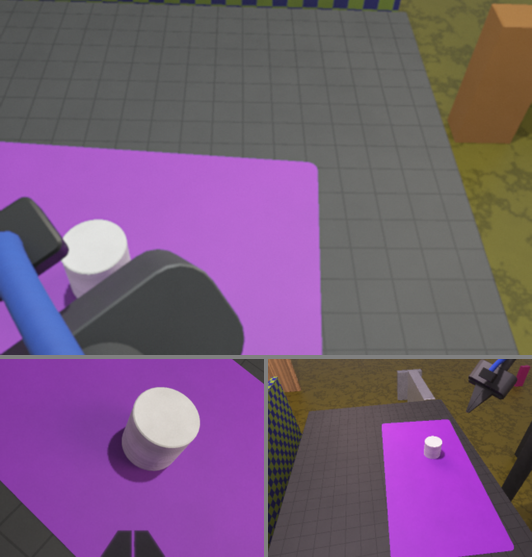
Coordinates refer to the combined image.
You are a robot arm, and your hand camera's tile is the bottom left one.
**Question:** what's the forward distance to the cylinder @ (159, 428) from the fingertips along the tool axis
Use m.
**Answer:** Approximately 0.119 m.

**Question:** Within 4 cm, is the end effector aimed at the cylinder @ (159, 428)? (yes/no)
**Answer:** Yes

